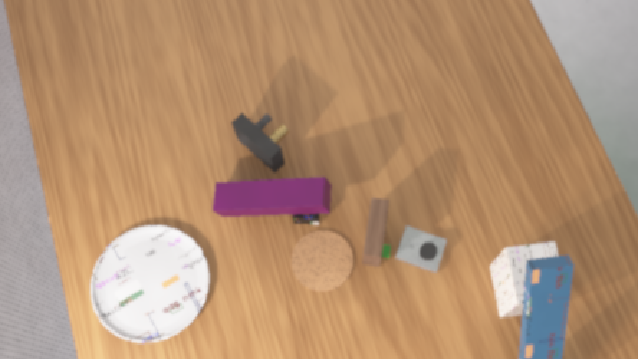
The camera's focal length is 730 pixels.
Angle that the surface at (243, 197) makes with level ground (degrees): 16
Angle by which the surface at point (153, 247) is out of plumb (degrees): 90
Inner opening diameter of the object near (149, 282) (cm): 16.3
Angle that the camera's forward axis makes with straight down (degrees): 19
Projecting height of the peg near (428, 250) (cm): 1.2
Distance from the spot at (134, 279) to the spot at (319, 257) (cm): 27.0
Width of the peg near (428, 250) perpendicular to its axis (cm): 2.5
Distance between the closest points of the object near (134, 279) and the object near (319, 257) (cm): 11.9
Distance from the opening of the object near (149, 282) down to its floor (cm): 1.1
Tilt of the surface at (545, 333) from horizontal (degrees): 53
